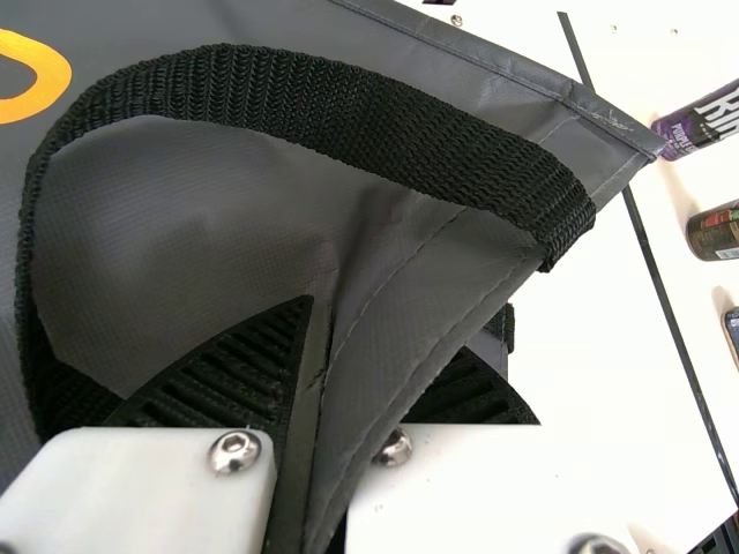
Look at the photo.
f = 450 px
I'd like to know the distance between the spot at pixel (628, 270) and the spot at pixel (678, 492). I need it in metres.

Close to 0.233 m.

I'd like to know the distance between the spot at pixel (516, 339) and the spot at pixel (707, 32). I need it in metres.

Close to 0.613 m.

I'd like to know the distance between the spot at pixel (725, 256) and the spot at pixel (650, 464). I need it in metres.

Close to 0.261 m.

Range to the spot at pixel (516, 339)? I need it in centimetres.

The camera is 41.1 cm from the spot at pixel (516, 339).

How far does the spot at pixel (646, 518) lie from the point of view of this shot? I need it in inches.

17.1 in or so.

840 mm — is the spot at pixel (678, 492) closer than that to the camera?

yes

